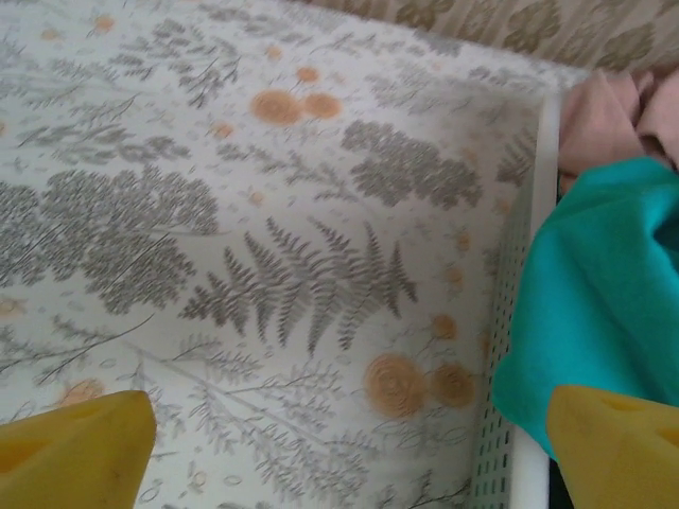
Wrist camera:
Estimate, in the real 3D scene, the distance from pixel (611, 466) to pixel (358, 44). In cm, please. about 42.5 cm
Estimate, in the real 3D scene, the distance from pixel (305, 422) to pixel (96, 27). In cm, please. about 34.8 cm
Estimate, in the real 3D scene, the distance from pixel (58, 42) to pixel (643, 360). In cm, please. about 41.5 cm
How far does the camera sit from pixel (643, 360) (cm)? about 12.9 cm
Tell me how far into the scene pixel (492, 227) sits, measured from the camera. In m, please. about 0.346 m
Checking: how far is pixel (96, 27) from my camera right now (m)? about 0.333 m
